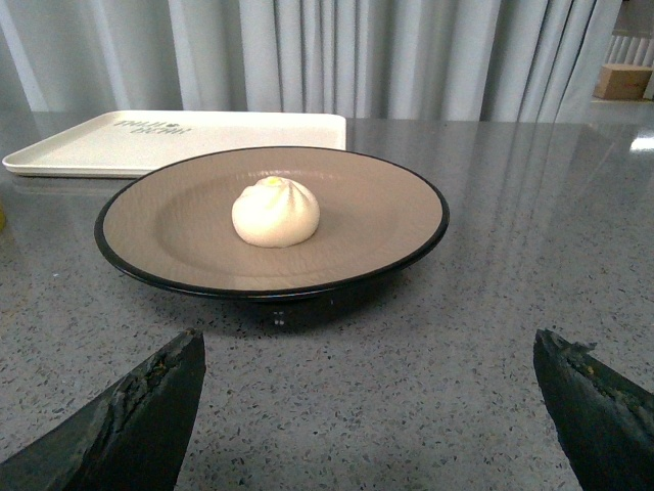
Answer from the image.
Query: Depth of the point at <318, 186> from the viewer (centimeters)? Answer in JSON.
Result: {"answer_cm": 34}
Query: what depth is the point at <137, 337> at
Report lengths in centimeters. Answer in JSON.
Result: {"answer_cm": 23}
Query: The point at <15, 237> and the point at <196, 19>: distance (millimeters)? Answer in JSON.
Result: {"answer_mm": 472}
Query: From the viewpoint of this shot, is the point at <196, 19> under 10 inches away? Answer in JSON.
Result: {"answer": false}
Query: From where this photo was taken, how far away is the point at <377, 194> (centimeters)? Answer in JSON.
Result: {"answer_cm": 32}
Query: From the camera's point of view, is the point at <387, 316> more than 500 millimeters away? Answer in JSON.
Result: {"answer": false}
